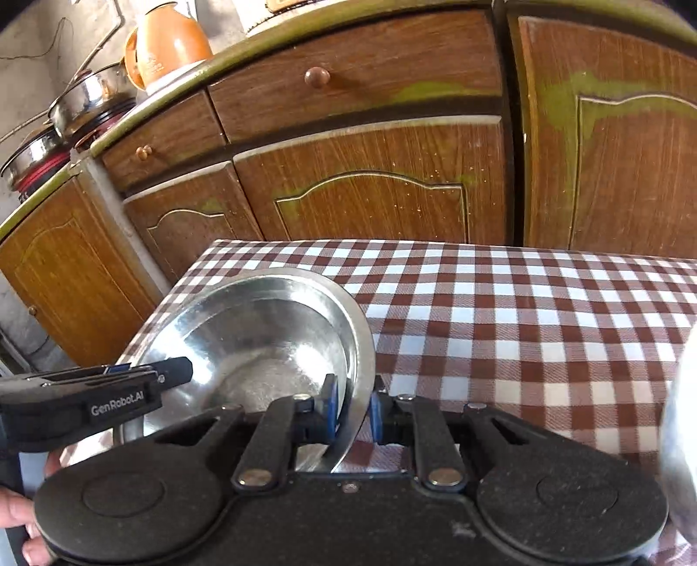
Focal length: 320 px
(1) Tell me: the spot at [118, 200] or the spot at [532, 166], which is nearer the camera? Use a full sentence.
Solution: Comparing the spot at [118, 200] with the spot at [532, 166], the nearer to the camera is the spot at [532, 166].
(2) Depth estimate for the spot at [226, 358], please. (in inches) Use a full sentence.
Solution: Along the camera's viewing axis, the spot at [226, 358] is 7.5in out.
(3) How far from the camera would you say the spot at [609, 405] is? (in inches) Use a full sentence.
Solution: The picture puts the spot at [609, 405] at a depth of 5.1in.
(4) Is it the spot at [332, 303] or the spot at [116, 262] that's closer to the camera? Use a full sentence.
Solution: Of the spot at [332, 303] and the spot at [116, 262], the lower depth value goes to the spot at [332, 303].
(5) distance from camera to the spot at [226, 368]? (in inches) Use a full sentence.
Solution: The spot at [226, 368] appears at a camera distance of 7.5in.
